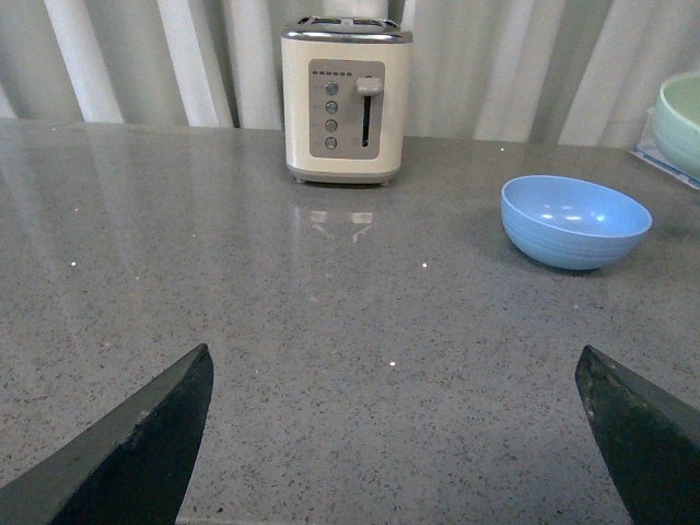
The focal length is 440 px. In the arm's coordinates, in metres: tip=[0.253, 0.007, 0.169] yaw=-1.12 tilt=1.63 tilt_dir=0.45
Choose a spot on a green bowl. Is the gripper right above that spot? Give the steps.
Green bowl: pixel (676, 112)
Spot straight below the gripper: below the picture
Offset right in the picture ≈ 0.261 m
Offset up in the picture ≈ 0.291 m
Picture right, in the arm's axes = (cos(yaw), sin(yaw)) = (cos(-1.12), sin(-1.12)) = (0.436, -0.900)
Picture up, in the arm's axes = (-sin(yaw), cos(yaw)) = (0.900, 0.436)
Move = offset right × picture right + offset up × picture up = 0.261 × (0.436, -0.900) + 0.291 × (0.900, 0.436) = (0.376, -0.108) m
Target = tip + move = (0.253, 0.007) + (0.376, -0.108) = (0.629, -0.101) m
Distance to move = √(0.376² + (-0.108)²) = 0.391 m
Lined up (within 0.02 m)? 0.391 ≥ 0.02, so no
